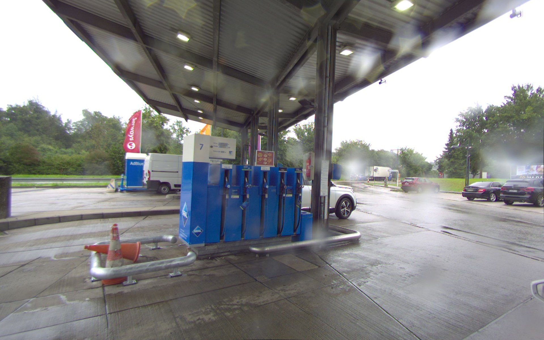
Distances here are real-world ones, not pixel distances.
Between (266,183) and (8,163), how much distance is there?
4177 cm

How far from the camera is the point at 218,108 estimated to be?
64.6 feet

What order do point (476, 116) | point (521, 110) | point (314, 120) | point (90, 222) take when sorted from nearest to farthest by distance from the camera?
1. point (314, 120)
2. point (90, 222)
3. point (521, 110)
4. point (476, 116)

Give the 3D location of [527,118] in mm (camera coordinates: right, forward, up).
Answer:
(36643, 40367, 7445)

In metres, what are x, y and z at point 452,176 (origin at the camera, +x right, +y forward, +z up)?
(27.59, 43.01, -0.60)

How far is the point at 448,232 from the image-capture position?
7225 millimetres

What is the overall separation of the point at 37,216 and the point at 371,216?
9728 millimetres

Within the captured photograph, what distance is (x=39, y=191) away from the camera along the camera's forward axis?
15944 millimetres

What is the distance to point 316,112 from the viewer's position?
6.37m

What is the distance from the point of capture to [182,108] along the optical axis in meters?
20.9

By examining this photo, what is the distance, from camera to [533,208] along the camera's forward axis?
47.4 ft

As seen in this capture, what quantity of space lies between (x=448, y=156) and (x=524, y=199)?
106 feet

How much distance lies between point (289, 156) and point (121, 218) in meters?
49.4

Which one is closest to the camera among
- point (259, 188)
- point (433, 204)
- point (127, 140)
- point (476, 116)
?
point (259, 188)

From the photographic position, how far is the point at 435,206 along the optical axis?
1353 cm

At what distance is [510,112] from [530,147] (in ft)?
19.9

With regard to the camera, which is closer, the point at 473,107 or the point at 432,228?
the point at 432,228

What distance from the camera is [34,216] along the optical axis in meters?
7.32

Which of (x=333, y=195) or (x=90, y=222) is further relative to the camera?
(x=333, y=195)

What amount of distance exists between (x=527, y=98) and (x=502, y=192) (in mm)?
35301

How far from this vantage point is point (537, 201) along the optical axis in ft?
54.2

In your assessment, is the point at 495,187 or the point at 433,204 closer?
the point at 433,204

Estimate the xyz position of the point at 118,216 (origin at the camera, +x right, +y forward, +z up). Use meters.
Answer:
(-4.61, 8.25, -1.27)
